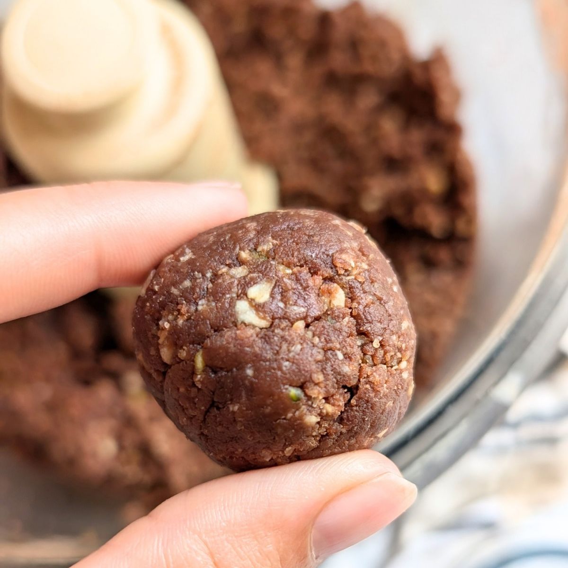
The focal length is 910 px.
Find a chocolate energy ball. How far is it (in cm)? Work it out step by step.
Pixel: (276, 339)
Opposite edges: (133, 325), (412, 350)
Size in pixels = √((412 − 133)² + (350 − 325)²) = 280 px
Physical size ≈ 3.6 cm
Distance = focal length × physical size / size in pixels = 910 × 3.6 / 280 = 11.7 cm
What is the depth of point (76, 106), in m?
0.16
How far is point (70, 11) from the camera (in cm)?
15.8
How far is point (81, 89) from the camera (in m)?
0.16
